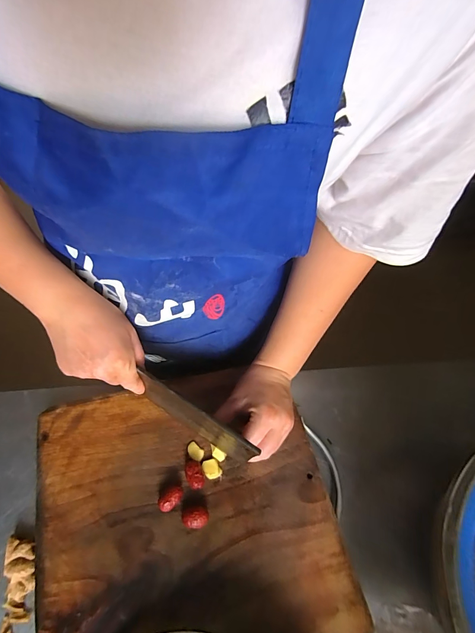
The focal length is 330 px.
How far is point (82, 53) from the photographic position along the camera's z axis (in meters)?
0.152

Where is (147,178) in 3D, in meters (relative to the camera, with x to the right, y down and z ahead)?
(-0.051, -0.076, 0.178)

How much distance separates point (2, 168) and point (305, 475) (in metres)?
0.439

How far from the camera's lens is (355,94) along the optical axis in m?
0.181

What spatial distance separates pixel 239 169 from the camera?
18.7cm

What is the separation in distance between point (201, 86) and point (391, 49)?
0.300ft

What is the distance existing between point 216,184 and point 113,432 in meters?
0.367

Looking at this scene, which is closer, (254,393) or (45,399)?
(254,393)

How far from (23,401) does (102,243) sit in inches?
13.80

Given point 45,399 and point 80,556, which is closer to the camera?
point 80,556

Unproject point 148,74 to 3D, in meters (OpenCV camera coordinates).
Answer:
(-0.045, -0.118, 0.159)

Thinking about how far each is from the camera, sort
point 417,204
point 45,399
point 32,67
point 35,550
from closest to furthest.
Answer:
point 32,67 < point 417,204 < point 35,550 < point 45,399

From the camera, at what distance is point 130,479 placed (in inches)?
15.95

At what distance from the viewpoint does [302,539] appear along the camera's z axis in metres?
0.397

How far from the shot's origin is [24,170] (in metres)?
0.183

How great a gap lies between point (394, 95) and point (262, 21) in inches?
3.30

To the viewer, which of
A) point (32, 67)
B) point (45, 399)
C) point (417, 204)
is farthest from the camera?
point (45, 399)

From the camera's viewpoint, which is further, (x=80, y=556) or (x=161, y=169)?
(x=80, y=556)

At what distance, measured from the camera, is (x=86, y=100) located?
16.6cm

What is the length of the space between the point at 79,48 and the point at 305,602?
514 mm

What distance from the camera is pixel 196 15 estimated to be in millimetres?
148

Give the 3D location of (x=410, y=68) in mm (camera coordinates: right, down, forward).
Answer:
(84, -125, 183)

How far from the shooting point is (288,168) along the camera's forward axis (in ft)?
0.640
